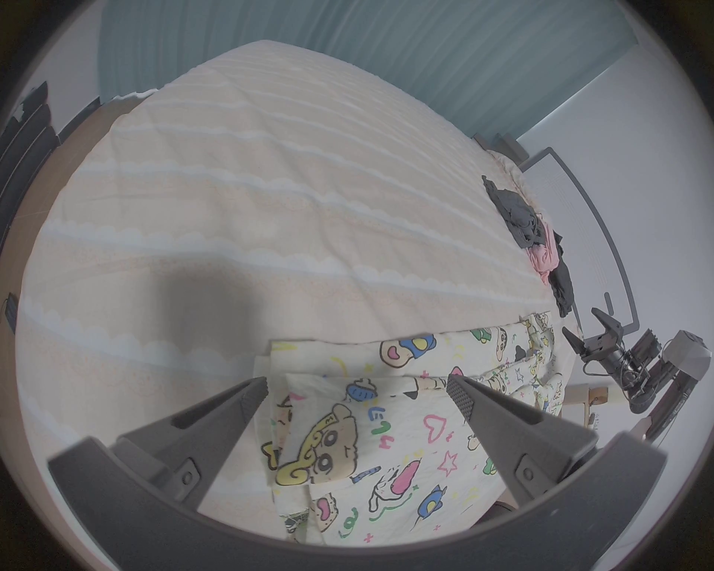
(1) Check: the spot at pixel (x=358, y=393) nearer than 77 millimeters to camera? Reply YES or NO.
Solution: NO
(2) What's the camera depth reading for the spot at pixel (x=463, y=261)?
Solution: roughly 258 millimeters
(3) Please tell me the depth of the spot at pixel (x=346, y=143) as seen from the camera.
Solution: roughly 235 millimeters
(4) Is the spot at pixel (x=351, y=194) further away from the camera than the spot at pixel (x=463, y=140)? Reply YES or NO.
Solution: NO
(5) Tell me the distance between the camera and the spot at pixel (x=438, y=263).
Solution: roughly 224 millimeters
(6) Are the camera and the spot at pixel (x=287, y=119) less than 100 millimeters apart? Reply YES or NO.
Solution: NO
